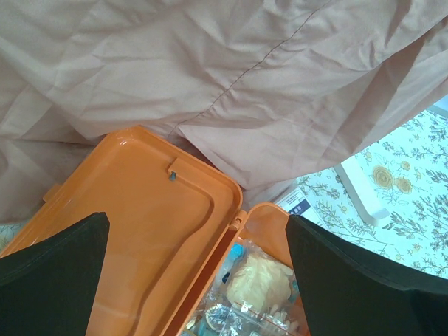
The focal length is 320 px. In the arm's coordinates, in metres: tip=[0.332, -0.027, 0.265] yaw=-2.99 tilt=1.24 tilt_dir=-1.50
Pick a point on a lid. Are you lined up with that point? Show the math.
Lid: at (167, 199)
Spot straight below the gripper: (159, 260)
Error right in the image ≈ 0.006 m
Error up in the image ≈ 0.062 m
Image right, in the arm's axes = (cos(yaw), sin(yaw)) = (cos(-2.99), sin(-2.99)) = (-0.989, -0.151)
Image up, in the arm's axes = (-sin(yaw), cos(yaw)) = (0.151, -0.989)
Move = error right * image right + error up * image up = 0.006 * (-0.989, -0.151) + 0.062 * (0.151, -0.989) = (0.003, -0.062) m
Goal = tip + move = (0.332, -0.027) + (0.003, -0.062) = (0.335, -0.089) m
Length of the move = sqrt(0.003^2 + (-0.062)^2) = 0.062 m
Lined up (within 0.02 m)? 0.062 >= 0.02, so no
